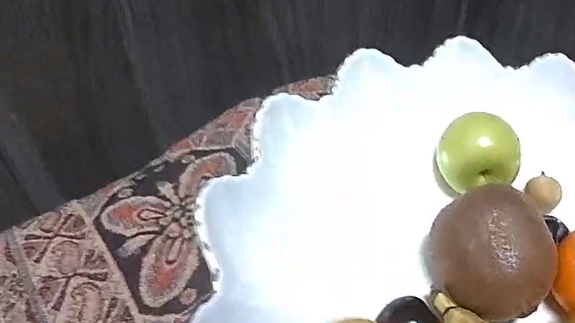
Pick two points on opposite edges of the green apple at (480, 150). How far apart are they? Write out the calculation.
Physical size ~ 4.8 cm
Endpoints: (433, 159), (519, 143)
Size in pixels = sqrt((519 - 433)**2 + (159 - 143)**2) = 87 px
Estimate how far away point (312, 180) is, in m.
0.225
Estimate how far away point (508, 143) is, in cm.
23.6
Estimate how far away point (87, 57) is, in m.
0.252
